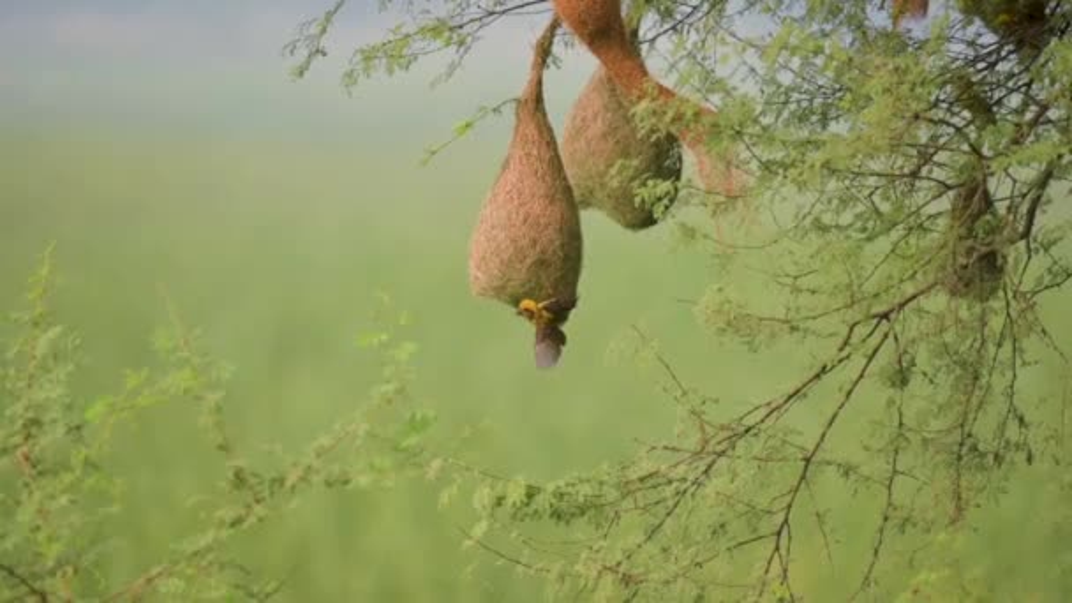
The distance from the camera to the bird perched on nest is 10.5 feet.
The bird perched on nest near x=547, y=327 and pixel x=801, y=277 sit about 1.5 feet from each other.
Pixel x=150, y=489 has a depth from the camera of 13.0 feet.
The camera sees pixel x=878, y=307 at a depth of 10.3 feet.
